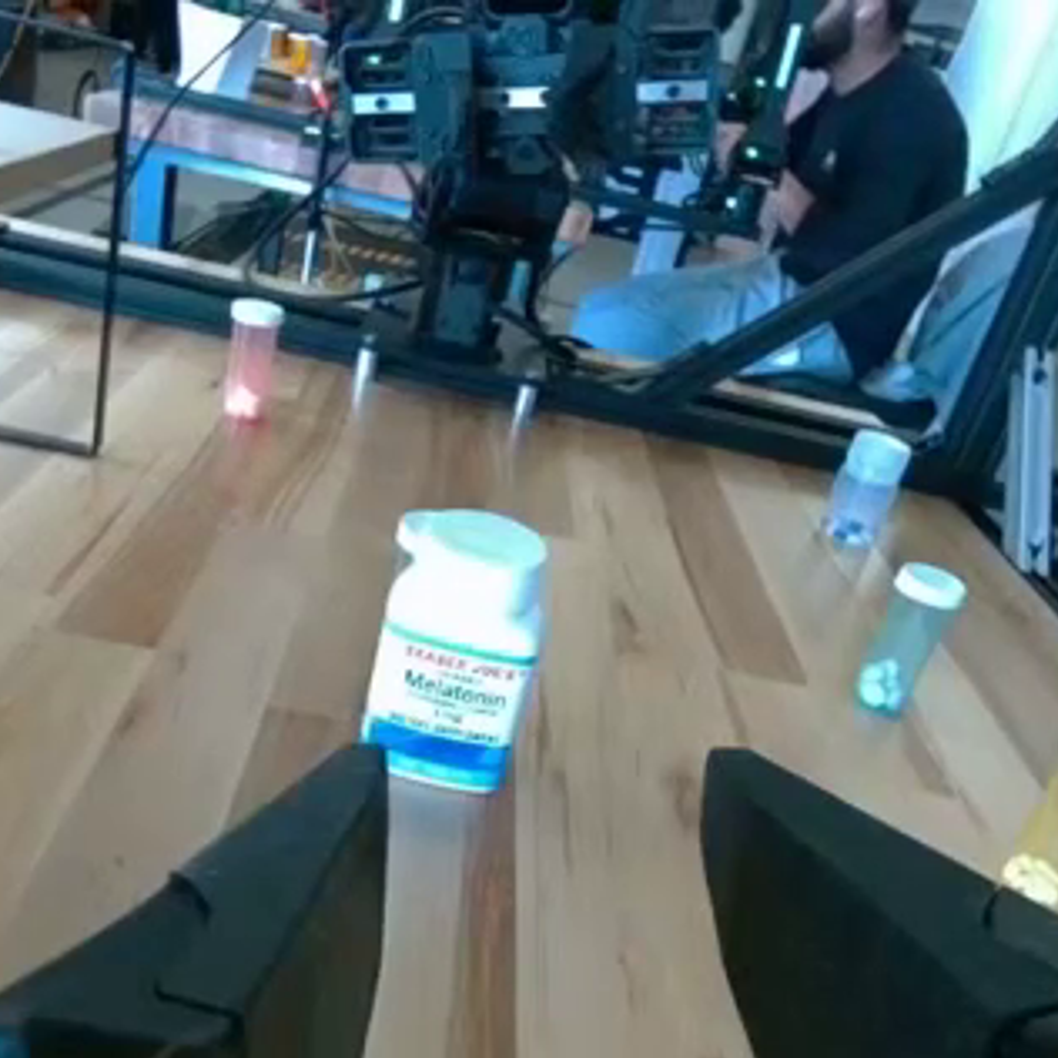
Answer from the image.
Prompt: Any idea how wide the white labelled bottle is? Give it in millimeters. Number only.
Response: 50

Prompt: Which would the camera see as farther away: the table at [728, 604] or the white labelled bottle?
Response: table

Prompt: How long is the white labelled bottle in reality? Give it in millimeters. Number only.
Response: 90

